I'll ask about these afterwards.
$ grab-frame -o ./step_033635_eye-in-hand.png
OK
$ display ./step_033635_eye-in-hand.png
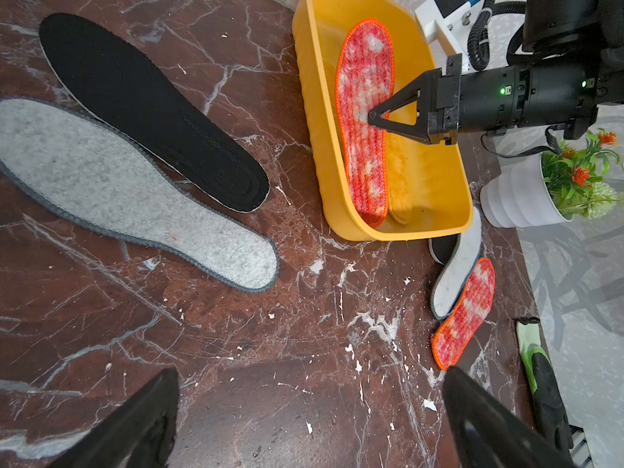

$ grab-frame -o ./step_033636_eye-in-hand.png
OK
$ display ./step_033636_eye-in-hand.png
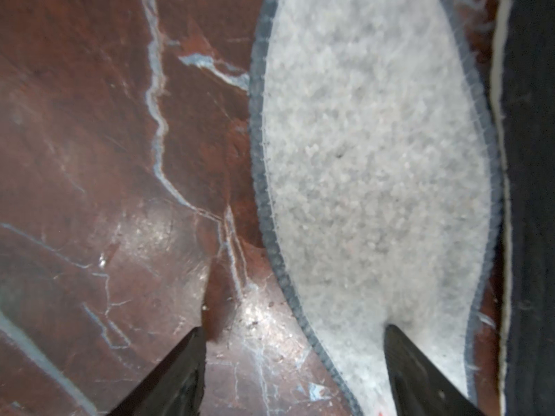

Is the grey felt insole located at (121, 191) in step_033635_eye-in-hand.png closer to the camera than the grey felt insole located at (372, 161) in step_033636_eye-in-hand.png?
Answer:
no
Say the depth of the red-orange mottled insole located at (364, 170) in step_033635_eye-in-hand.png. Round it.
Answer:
34 centimetres
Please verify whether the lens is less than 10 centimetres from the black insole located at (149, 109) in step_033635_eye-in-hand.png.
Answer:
no
